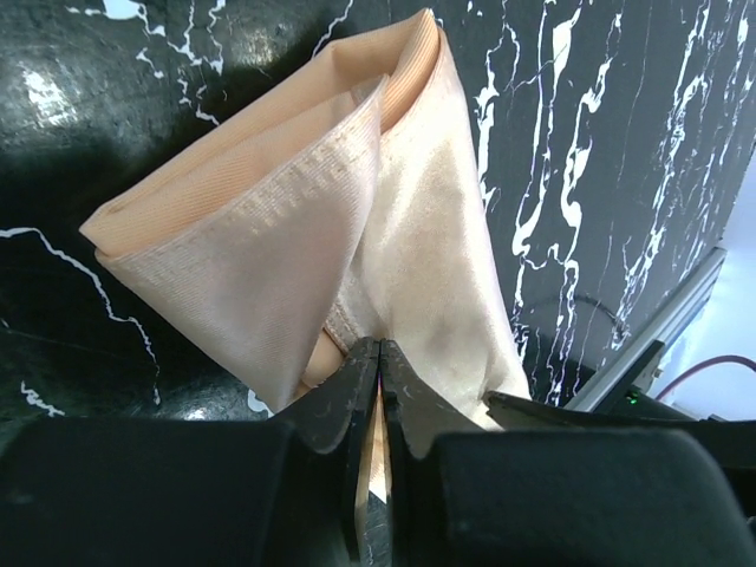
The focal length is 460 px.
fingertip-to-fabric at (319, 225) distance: 5.9 centimetres
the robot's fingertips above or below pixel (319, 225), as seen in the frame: below
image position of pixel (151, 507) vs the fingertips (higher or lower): lower
